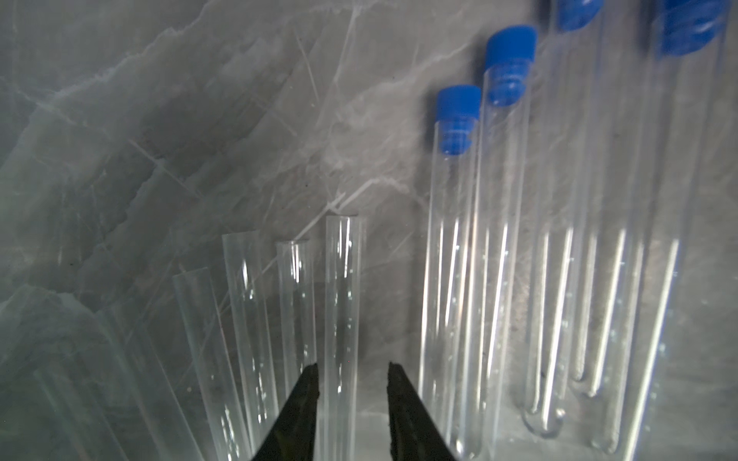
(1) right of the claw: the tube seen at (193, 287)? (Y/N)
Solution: N
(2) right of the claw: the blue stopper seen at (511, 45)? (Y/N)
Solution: Y
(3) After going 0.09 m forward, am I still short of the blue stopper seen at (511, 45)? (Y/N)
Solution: N
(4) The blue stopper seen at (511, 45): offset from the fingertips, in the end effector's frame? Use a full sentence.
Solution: The gripper should go 0.051 m to the right, 0.101 m up and 0.042 m forward.
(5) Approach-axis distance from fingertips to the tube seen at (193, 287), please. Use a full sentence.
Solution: Projected onto the approach axis, the distance from the fingertips to the tube seen at (193, 287) comes to 0.045 m.
